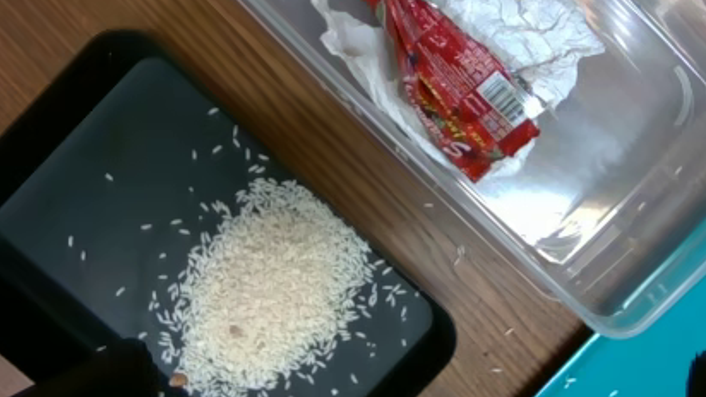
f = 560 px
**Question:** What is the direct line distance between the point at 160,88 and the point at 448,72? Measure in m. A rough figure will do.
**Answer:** 0.18 meters

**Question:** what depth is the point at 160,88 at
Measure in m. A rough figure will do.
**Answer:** 0.35 meters

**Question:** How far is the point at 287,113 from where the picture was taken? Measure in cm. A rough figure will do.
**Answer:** 35 centimeters

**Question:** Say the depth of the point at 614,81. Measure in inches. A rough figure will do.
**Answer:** 13 inches

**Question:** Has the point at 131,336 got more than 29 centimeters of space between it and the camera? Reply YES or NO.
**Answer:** YES

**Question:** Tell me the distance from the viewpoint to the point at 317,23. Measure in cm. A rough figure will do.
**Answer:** 34 centimeters

